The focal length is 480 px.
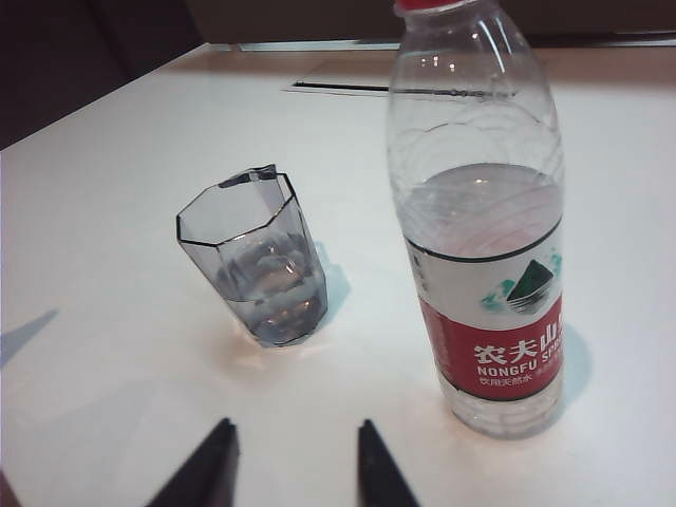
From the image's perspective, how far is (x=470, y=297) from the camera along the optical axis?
7.24 inches

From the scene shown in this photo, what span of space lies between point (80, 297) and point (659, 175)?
51.3 cm

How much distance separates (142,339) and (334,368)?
17.4 cm

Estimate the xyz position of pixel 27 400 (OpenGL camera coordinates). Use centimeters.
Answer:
(-24.4, -11.5, -37.2)

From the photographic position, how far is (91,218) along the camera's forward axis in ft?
1.95

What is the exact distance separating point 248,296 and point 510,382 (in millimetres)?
164

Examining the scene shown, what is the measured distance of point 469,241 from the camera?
6.56 inches

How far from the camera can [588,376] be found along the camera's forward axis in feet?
0.86

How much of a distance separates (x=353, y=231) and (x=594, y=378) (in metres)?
0.22

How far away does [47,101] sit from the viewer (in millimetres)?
2209

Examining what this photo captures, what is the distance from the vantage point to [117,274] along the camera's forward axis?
18.83 inches

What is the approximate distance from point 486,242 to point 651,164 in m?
0.30

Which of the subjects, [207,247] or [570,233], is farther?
[570,233]

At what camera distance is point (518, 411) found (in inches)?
9.14

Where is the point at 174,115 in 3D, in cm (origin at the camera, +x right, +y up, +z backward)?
(-28.5, 23.0, -81.2)

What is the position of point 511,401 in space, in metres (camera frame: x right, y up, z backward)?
(0.078, -0.070, -0.226)

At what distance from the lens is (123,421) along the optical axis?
330 mm

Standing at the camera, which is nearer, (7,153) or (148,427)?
(148,427)

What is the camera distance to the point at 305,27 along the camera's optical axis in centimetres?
83.5

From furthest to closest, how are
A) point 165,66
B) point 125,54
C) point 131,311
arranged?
point 125,54
point 165,66
point 131,311

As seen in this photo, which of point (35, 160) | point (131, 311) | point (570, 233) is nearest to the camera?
point (570, 233)

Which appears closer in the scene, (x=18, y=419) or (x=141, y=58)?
(x=18, y=419)

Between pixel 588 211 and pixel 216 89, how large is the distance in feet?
2.29
